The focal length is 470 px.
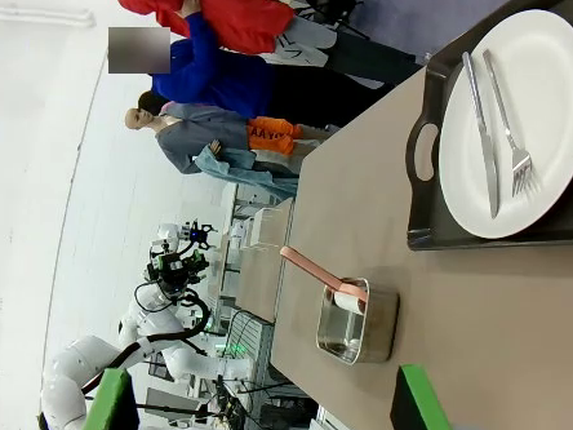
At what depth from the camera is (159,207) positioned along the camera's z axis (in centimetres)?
471.5

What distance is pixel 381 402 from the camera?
2.077 ft

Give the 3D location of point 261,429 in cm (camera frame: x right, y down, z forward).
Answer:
(-11.7, 101.6, 207.1)

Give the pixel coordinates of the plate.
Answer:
(543, 105)

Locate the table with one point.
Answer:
[531,324]

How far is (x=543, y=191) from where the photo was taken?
39.7cm

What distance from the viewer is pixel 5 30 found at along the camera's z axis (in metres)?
4.29

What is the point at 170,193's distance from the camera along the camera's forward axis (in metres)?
4.75

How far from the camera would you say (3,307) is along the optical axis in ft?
13.68

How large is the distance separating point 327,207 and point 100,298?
4072mm

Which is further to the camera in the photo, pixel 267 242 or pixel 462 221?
pixel 267 242

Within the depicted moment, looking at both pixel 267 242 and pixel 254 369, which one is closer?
pixel 254 369

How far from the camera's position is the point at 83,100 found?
14.893 ft

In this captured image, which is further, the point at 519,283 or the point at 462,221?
the point at 462,221

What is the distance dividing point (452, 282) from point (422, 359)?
0.11m

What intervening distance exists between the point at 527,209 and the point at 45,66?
16.928 feet

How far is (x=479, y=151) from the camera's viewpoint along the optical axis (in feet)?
1.72

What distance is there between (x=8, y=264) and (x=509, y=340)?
489.9 centimetres

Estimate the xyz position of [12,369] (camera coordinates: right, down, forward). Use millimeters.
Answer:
(-2878, 1576, 4139)
